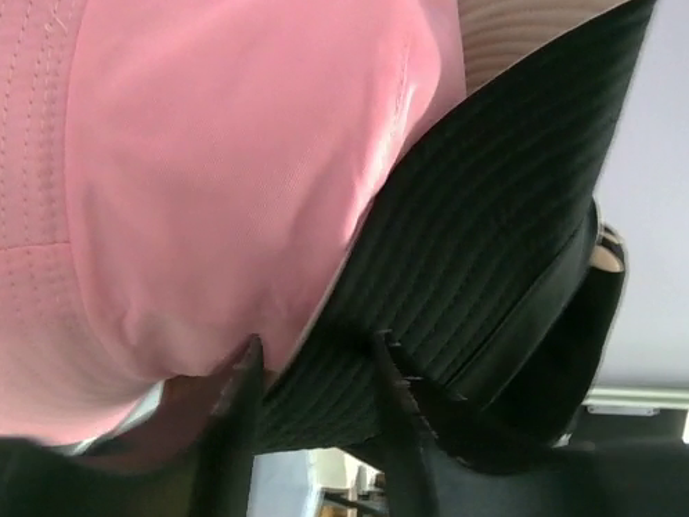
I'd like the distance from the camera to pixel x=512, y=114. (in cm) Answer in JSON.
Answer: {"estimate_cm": 15.7}
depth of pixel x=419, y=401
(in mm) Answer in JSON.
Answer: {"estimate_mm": 96}
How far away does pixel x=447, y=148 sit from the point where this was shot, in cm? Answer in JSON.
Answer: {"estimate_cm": 15.5}
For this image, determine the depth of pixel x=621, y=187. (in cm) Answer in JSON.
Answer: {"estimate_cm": 80.2}
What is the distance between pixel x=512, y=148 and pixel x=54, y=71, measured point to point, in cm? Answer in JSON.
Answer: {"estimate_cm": 13.9}
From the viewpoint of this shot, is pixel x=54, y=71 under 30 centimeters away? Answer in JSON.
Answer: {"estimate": true}
